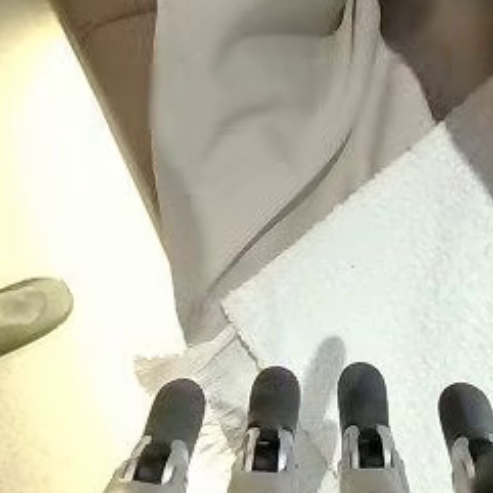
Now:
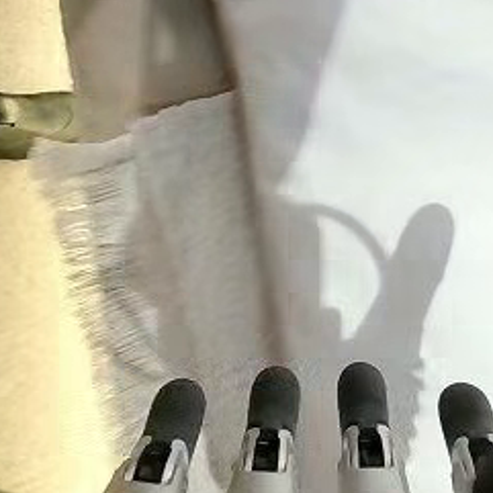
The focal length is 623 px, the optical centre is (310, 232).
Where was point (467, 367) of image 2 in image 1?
out of view
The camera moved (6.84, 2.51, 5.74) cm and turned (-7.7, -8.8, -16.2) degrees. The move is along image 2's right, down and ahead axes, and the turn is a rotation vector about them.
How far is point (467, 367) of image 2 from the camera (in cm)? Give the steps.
Match in image 1: out of view, so can't triangulate
Depth ≈ 21.7 cm
